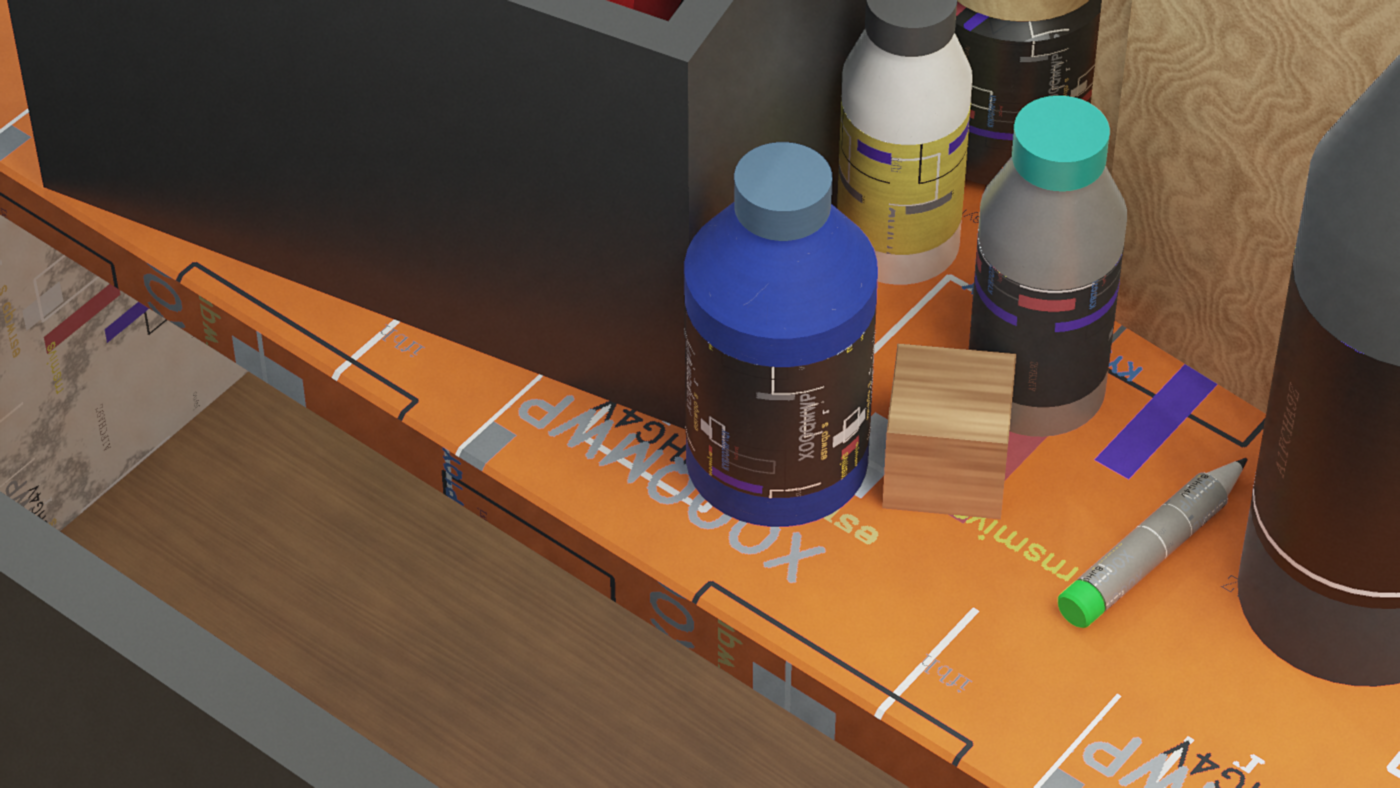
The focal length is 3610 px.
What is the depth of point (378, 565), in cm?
226.4
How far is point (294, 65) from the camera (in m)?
1.181
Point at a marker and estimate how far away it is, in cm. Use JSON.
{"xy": [1148, 545], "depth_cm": 116.9}
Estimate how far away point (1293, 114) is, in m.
1.127
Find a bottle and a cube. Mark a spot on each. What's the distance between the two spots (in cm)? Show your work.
Bottle: pixel (1051, 265), depth ~ 115.5 cm
Cube: pixel (948, 431), depth ~ 116.7 cm
Difference in the image plane ~ 6.2 cm
Depth difference = 116.7 - 115.5 = 1.2 cm
Straight-line distance = sqrt(difference in the image plane**2 + depth difference**2) = sqrt(6.2**2 + 1.2**2) = 6.3 cm
